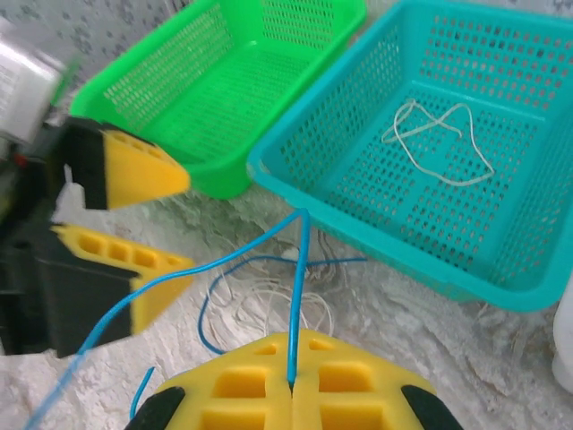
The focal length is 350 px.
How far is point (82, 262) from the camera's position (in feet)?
0.449

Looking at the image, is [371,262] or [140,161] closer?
[140,161]

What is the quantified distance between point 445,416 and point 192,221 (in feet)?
1.294

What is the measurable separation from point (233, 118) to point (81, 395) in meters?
0.380

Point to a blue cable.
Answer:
(301,267)

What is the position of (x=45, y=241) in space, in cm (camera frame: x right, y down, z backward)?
(-9.6, 1.0, -13.7)

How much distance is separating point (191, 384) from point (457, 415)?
29.5cm

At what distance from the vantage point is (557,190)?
295mm

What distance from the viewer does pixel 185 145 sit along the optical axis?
19.41 inches

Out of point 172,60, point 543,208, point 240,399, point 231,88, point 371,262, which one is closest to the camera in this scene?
point 240,399

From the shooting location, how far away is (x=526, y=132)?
426 mm

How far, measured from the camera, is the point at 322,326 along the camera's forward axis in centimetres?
33.3

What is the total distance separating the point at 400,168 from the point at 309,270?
0.556 ft

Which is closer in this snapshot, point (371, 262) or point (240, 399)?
point (240, 399)

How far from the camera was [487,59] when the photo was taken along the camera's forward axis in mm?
431

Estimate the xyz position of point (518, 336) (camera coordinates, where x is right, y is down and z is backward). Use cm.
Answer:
(20.4, 10.7, -30.5)

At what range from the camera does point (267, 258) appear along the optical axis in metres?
0.382

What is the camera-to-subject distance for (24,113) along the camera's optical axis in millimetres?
143
